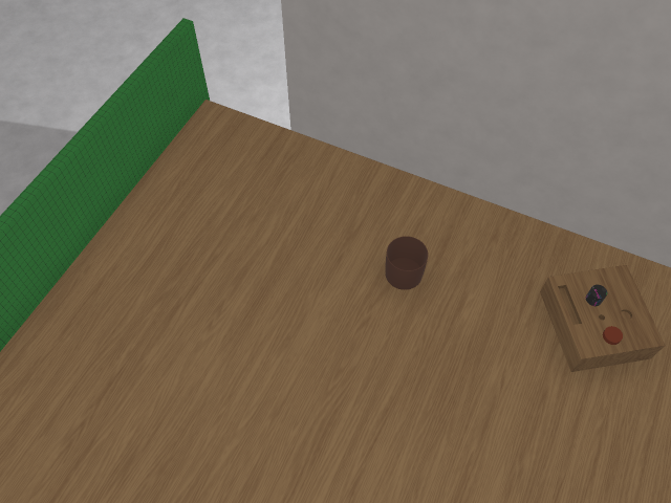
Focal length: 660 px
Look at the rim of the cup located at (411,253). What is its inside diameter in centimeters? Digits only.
6
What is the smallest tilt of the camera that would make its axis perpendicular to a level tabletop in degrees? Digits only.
33
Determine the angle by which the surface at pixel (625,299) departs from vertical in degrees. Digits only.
90
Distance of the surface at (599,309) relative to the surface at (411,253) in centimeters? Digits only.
30
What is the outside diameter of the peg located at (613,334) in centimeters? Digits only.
3
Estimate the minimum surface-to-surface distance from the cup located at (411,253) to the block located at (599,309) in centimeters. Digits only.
19
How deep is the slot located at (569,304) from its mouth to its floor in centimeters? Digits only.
1
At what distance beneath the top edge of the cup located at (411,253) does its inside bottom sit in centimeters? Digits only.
6
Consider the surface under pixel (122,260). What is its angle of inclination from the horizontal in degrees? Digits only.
0
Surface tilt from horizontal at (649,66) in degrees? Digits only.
90
